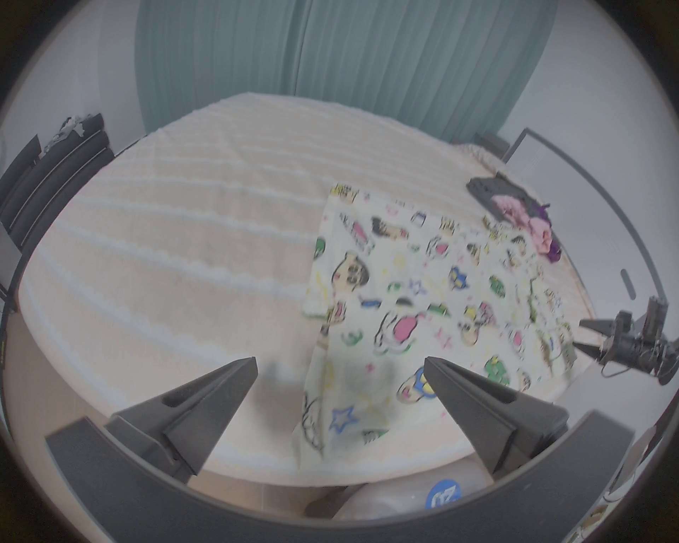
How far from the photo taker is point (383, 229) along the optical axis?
0.894 feet

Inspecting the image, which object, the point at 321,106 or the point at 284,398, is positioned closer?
the point at 284,398

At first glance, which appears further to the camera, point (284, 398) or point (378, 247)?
point (378, 247)

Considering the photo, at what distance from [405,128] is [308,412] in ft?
3.908

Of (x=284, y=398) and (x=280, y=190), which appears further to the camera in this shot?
(x=280, y=190)

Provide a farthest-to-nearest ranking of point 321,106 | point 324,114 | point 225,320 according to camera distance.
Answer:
point 321,106 > point 324,114 > point 225,320

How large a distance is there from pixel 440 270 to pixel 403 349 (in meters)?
0.144

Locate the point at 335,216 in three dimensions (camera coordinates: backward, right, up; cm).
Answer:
(-25.8, -0.5, 7.8)

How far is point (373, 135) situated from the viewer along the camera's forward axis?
22.63 inches

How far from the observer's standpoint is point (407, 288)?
0.695 feet

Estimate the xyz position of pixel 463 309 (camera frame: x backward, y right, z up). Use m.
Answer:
(-0.211, 0.164, -0.051)

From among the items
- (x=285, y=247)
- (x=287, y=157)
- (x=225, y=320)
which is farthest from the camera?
(x=287, y=157)

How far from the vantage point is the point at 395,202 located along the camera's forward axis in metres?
0.323

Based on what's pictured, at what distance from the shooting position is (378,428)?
122mm

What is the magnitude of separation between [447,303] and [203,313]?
273 millimetres

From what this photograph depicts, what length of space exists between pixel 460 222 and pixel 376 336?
13.79 inches

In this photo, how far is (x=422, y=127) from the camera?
3.852ft

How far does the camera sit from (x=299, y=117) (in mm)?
531

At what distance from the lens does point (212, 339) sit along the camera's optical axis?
13.6 centimetres

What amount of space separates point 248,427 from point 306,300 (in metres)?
0.123

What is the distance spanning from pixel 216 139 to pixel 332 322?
508 millimetres

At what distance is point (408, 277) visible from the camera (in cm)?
22.5

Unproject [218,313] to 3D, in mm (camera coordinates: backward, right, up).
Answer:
(-150, -112, -39)
